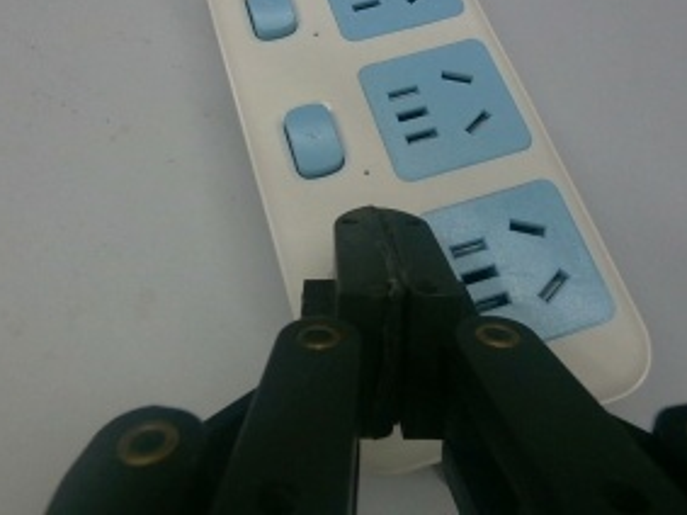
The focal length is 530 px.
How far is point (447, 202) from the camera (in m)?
0.120
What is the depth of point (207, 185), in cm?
15.6
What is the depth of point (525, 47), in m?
0.172
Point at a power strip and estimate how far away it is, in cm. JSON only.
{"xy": [392, 122], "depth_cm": 12.8}
